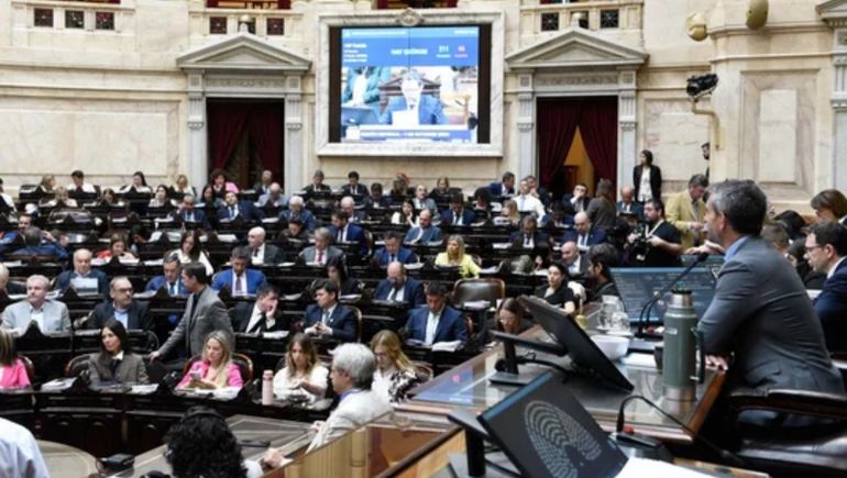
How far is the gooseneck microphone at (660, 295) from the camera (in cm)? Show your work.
Opposite edges: (703, 253), (636, 335)
Physical size across the line of sight ≈ 43.5 cm
Size in the image = √((703 - 636)² + (335 - 253)²) = 106 px
Focal length ≈ 1010 px
Distance from the camera = focal length · physical size / size in the image = 1010 · 43.5 / 106 = 414.5 cm
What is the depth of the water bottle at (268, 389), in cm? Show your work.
Opposite edges: (267, 369), (267, 405)
Physical size across the line of sight ≈ 22.8 cm
Size in the image = 405 - 369 = 36 px
Distance from the camera = focal length · physical size / size in the image = 1010 · 22.8 / 36 = 639.7 cm
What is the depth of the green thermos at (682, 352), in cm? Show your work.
Opposite edges: (683, 289), (682, 400)
Physical size across the line of sight ≈ 35.1 cm
Size in the image = √((683 - 682)² + (400 - 289)²) = 111 px
Distance from the camera = focal length · physical size / size in the image = 1010 · 35.1 / 111 = 319.4 cm
